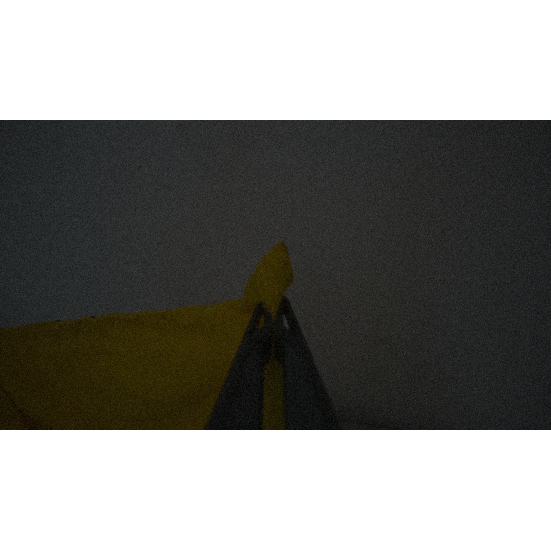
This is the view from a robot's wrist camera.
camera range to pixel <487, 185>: 23.8 cm
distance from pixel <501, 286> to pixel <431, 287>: 8.9 cm
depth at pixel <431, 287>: 30.9 cm
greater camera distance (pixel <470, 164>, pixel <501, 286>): Pixel <501, 286>
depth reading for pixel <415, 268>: 30.4 cm
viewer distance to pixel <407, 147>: 24.6 cm
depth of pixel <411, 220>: 27.9 cm
